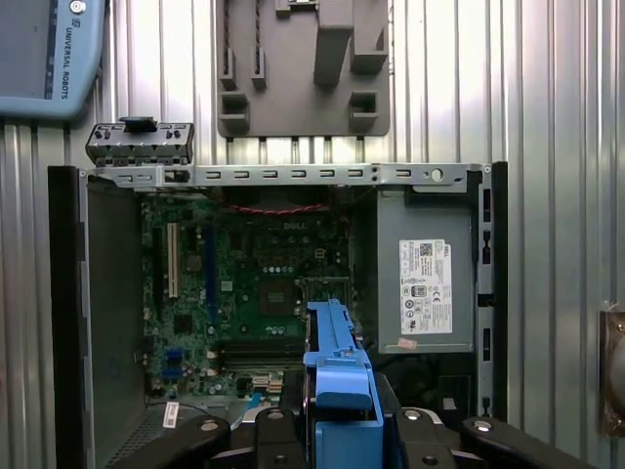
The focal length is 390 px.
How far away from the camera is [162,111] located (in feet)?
1.543

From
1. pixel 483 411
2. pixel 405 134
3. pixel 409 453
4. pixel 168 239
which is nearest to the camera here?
pixel 409 453

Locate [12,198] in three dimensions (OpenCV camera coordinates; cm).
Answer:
(-36.7, -5.0, 46.7)

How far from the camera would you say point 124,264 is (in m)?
0.403

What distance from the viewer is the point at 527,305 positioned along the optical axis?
0.482 m

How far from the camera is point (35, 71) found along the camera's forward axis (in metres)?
0.434

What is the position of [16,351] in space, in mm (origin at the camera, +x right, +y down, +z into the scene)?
(-368, 138, 473)

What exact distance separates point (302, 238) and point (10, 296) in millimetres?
368

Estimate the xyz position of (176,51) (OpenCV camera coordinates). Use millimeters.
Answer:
(-167, -230, 469)

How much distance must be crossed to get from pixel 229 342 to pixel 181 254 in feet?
0.384

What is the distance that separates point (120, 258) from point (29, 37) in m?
0.279

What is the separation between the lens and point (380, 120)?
47.0 cm

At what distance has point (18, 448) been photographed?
0.476 metres

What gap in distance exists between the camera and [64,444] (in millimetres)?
301

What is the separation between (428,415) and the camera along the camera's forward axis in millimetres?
111

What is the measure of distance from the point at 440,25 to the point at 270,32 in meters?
0.210

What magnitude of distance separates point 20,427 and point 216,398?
0.831 feet

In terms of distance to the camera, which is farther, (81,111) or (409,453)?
(81,111)

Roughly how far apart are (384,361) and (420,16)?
0.427 meters

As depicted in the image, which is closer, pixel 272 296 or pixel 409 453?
pixel 409 453

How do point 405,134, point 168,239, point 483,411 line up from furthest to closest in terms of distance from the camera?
point 405,134 > point 168,239 > point 483,411

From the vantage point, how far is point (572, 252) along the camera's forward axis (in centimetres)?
48.2

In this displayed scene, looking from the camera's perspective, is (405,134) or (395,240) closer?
(395,240)
